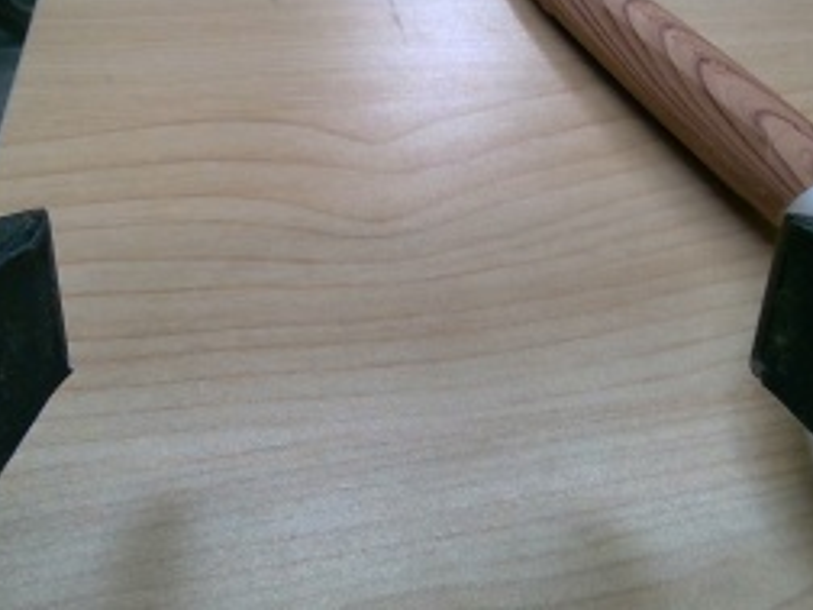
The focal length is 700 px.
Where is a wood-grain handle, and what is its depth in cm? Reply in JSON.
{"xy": [750, 137], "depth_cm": 14.5}
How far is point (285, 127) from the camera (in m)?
0.17
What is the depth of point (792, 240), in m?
0.08
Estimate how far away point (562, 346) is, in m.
0.13
